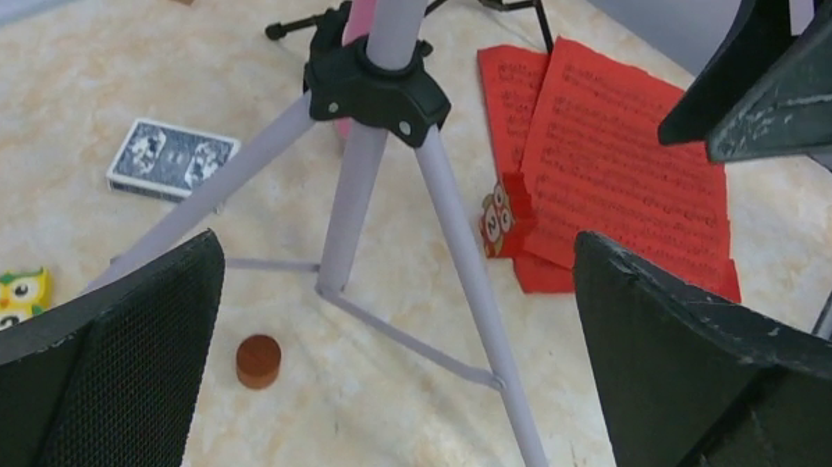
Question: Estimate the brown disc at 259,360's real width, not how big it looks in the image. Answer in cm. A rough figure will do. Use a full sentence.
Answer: From the image, the width of the brown disc at 259,360 is estimated at 3 cm.

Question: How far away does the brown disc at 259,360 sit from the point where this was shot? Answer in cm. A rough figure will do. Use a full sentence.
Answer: The camera is separated from the brown disc at 259,360 by 39 cm.

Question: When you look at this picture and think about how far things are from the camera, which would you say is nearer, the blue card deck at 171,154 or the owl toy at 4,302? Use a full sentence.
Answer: Between the blue card deck at 171,154 and the owl toy at 4,302, the one that comes first in depth is the owl toy.

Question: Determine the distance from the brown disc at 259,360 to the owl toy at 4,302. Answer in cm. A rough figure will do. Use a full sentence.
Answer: distance from the brown disc at 259,360 to the owl toy at 4,302 is roughly 17 cm

